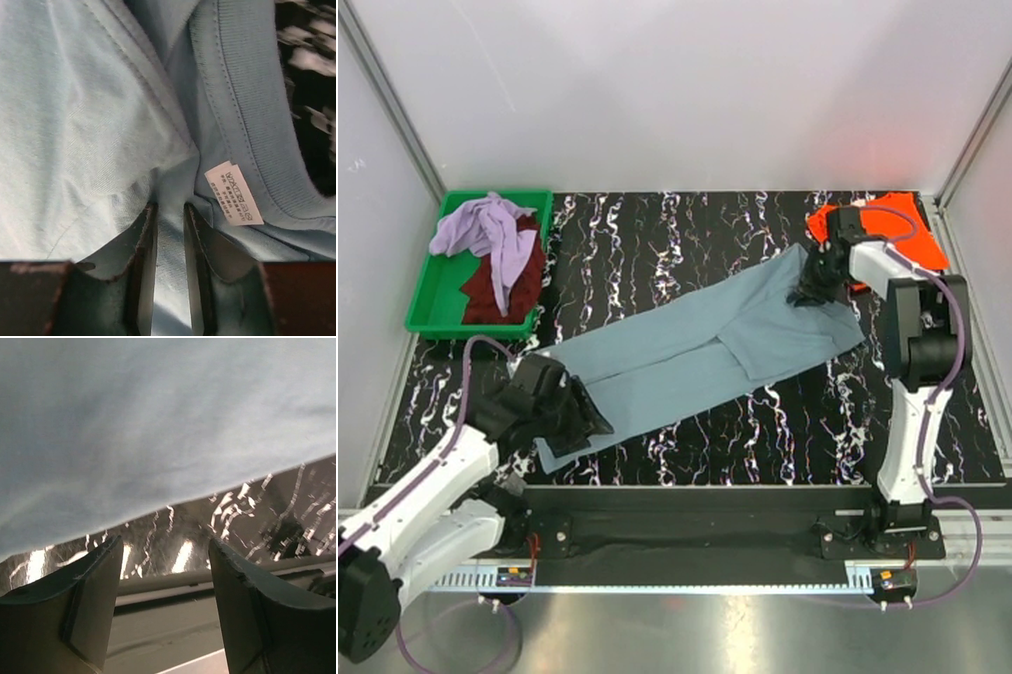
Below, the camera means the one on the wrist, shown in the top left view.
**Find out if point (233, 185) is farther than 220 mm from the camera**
No

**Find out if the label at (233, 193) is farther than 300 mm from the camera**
No

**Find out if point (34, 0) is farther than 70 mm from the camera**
Yes

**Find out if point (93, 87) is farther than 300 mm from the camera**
No

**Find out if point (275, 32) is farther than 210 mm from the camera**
No

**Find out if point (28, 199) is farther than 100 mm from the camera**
Yes

